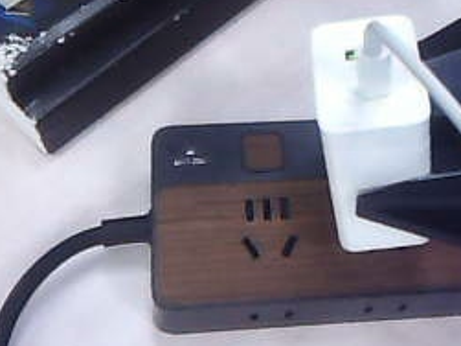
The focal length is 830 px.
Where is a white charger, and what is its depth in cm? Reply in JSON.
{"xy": [370, 133], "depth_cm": 23.6}
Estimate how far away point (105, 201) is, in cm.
33.7
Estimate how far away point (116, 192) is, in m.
0.339
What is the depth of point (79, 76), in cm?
33.2
